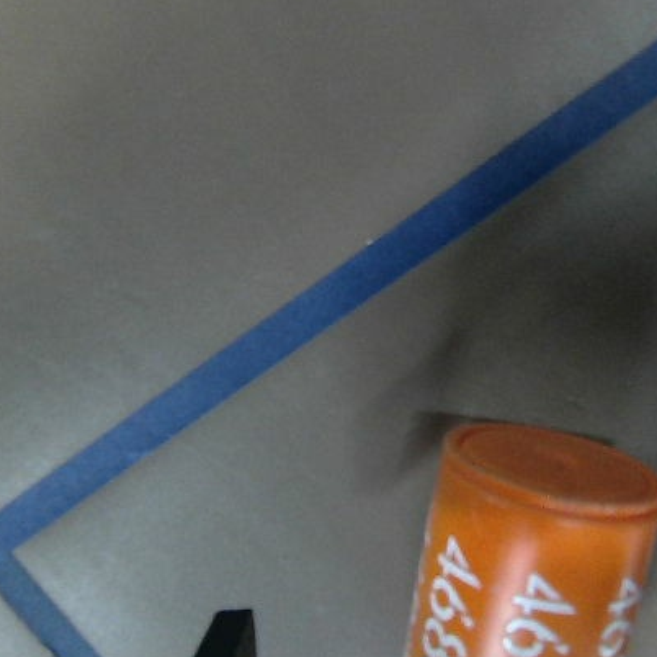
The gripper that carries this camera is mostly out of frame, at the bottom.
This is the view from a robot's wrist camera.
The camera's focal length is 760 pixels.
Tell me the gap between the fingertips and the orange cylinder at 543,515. 3.9 cm
